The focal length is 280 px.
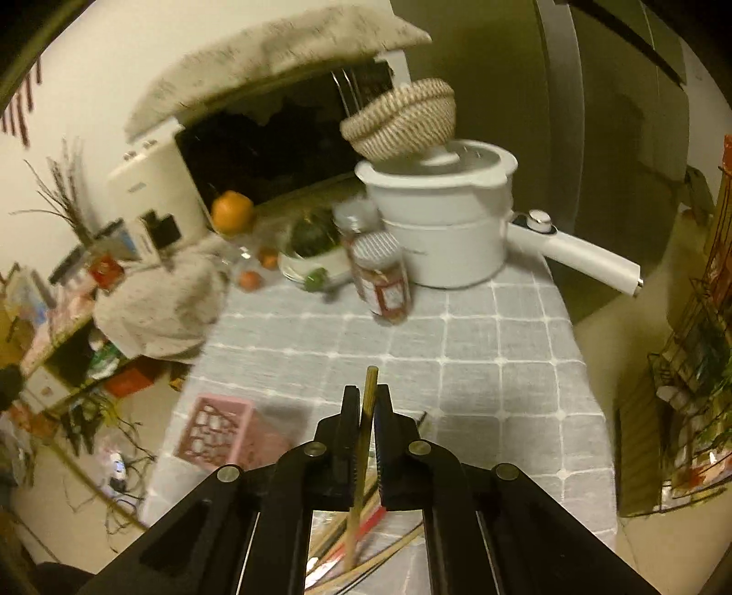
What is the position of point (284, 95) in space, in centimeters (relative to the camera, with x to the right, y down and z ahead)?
(-15.4, -41.7, 37.7)

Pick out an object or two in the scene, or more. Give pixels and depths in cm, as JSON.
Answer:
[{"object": "pink slotted basket", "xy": [217, 433], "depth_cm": 25.7}]

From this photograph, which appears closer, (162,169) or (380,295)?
(380,295)

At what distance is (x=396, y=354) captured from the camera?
1.168 feet

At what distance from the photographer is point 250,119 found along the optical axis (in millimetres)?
389

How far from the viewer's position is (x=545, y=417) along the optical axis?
24.9 centimetres

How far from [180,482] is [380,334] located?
13.98 inches

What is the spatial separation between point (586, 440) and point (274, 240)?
0.588 metres

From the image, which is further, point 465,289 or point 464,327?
point 465,289

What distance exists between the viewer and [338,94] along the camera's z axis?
1.322 feet

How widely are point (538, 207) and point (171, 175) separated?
2.578 ft

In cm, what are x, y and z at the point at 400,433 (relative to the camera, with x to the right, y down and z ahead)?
(1.1, 3.6, 8.5)

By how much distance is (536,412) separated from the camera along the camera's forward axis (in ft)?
0.841

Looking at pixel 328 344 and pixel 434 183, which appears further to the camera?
pixel 328 344

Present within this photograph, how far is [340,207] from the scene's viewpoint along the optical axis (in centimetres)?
35.2

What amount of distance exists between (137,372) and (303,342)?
87.9 centimetres

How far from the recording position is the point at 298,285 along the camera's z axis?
46.2 centimetres

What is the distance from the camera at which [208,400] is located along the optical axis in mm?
246
